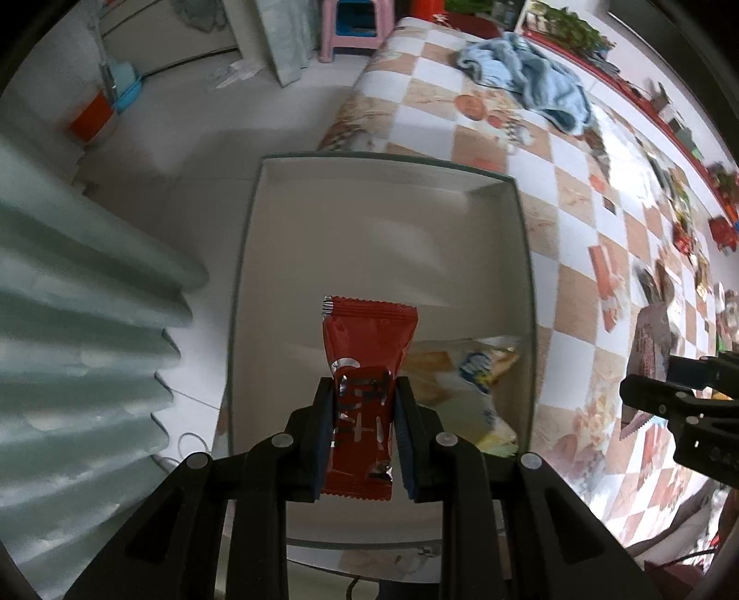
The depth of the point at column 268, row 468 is 0.064 m.
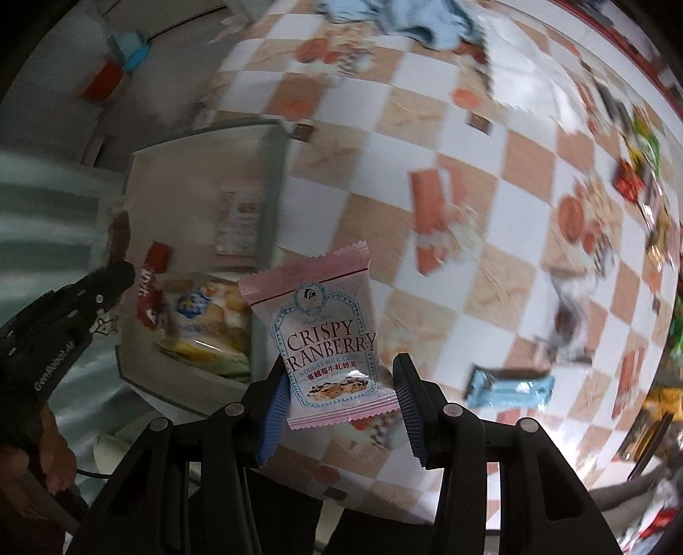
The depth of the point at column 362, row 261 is 0.091 m.
